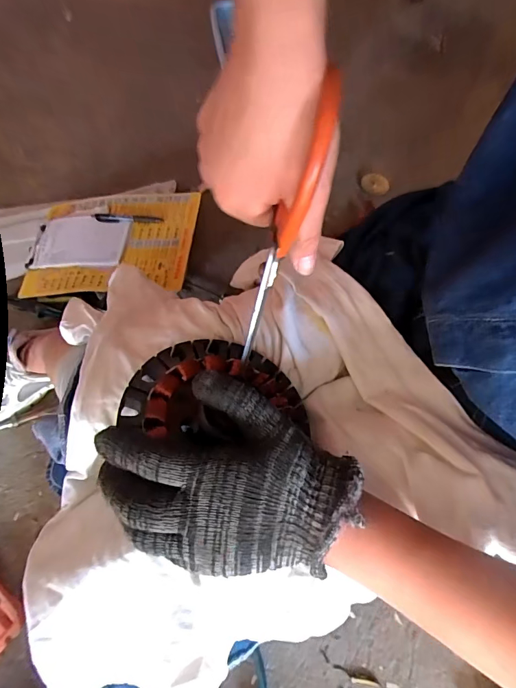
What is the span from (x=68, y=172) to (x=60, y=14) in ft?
1.74

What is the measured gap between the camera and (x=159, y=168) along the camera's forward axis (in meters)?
0.91

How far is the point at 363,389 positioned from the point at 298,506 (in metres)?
0.14

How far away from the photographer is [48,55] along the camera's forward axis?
0.91 m

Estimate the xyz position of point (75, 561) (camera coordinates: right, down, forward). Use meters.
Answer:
(-0.122, 0.145, 0.268)

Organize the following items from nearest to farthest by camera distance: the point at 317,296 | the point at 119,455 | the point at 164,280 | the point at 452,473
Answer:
the point at 119,455, the point at 452,473, the point at 317,296, the point at 164,280

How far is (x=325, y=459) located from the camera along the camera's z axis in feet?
0.84

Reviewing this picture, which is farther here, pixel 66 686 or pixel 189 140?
pixel 189 140

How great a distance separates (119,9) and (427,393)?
1313 millimetres

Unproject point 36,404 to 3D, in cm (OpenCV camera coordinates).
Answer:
(-38.0, 10.4, 68.8)

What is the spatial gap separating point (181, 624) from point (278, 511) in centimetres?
10.1

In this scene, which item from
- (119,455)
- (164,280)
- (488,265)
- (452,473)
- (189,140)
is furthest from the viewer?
(189,140)

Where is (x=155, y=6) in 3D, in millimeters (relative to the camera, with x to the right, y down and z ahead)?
(-281, -924, 1099)

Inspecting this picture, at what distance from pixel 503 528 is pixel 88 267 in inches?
26.48

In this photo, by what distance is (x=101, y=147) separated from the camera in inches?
35.75

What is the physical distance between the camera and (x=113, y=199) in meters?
0.74

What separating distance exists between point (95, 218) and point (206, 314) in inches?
18.87

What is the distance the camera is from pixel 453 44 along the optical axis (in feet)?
3.69

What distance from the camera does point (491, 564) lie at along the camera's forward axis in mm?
249

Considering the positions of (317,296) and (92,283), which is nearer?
(317,296)

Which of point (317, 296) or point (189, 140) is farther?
point (189, 140)

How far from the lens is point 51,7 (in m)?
1.04

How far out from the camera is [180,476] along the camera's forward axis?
230 mm
